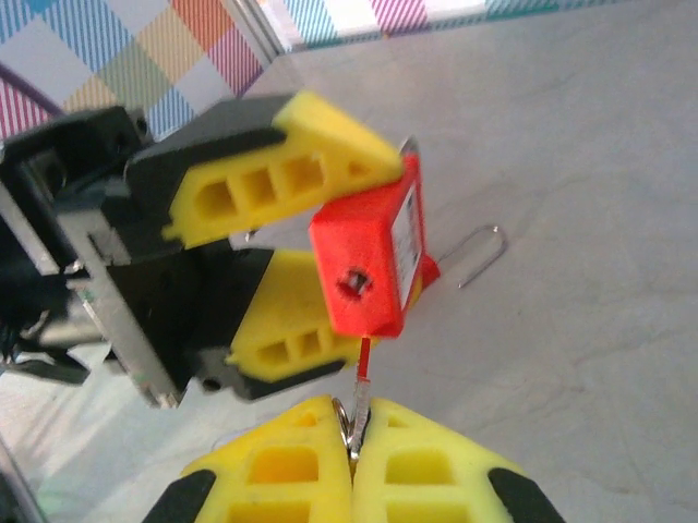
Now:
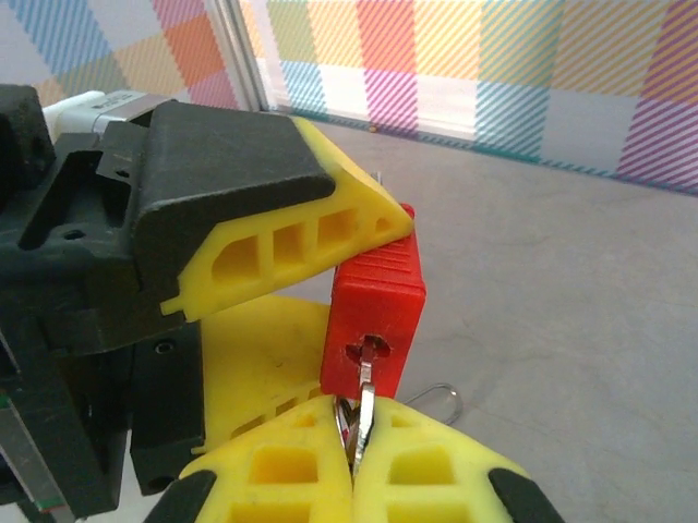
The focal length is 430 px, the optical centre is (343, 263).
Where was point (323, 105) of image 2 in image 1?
[333, 29]
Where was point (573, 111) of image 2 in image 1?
out of view
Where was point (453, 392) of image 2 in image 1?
[495, 229]
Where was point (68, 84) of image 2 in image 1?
[107, 77]
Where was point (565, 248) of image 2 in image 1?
[593, 79]
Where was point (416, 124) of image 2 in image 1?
[426, 17]
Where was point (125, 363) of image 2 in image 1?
moved
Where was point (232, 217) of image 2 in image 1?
moved
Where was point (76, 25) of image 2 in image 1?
[98, 20]
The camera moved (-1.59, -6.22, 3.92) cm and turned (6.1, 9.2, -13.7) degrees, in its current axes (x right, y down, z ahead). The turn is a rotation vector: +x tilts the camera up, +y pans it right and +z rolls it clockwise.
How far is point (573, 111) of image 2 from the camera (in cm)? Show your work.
Same point in image 1: out of view, so can't triangulate
Estimated depth ≈ 48.1 cm
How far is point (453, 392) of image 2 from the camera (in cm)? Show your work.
Same point in image 1: (495, 229)
Lens distortion: small
Without the rotation = (495, 229) rotated by (-6.1, -9.2, 13.7) degrees = (420, 302)
Parallax in y = 302 − 392 = -90 px
Pixels from centre = 302 − 263 = 39 px
Depth = (focal length × move down − pixels from centre × move ahead) / parallax = (430 × (-6.22) − 39 × 3.92) / (-90) = (-2674.6 − 152.88) / (-90) = -2827.48 / (-90) = 31.4 cm
